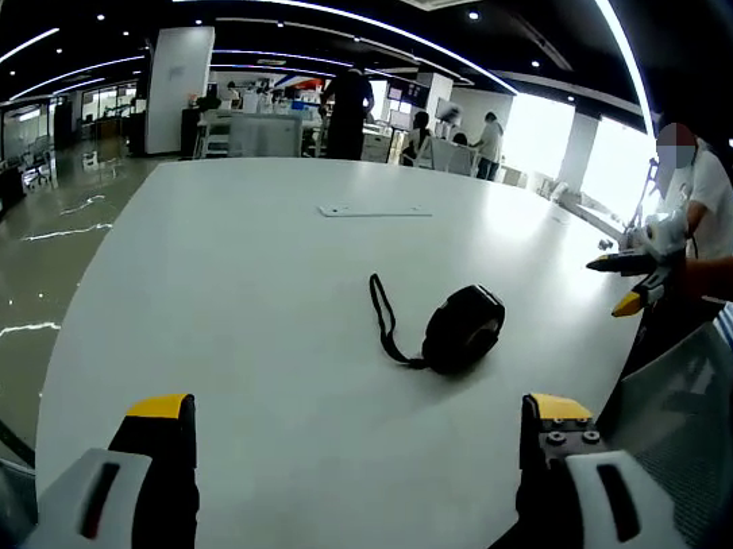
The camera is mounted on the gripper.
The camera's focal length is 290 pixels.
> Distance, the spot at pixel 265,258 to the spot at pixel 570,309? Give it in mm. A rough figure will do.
approx 561 millimetres
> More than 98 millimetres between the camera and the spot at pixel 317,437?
yes
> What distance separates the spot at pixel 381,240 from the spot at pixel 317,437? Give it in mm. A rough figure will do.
Straight line: 391 millimetres.
